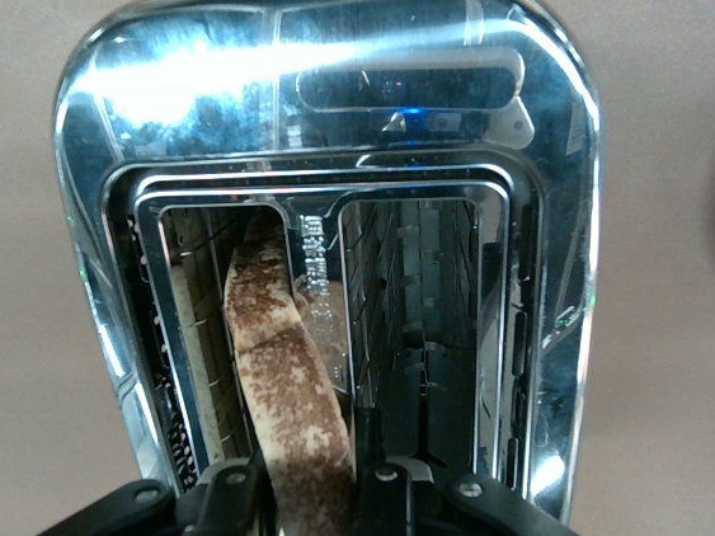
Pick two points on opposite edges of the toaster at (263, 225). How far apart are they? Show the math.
True span ≈ 15.3 cm
Edge pixels: (66, 212), (597, 249)
Span in pixels = sqrt((597 - 66)^2 + (249 - 212)^2) = 532 px
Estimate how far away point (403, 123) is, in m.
0.12
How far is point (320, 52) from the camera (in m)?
0.12
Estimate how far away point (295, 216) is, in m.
0.14
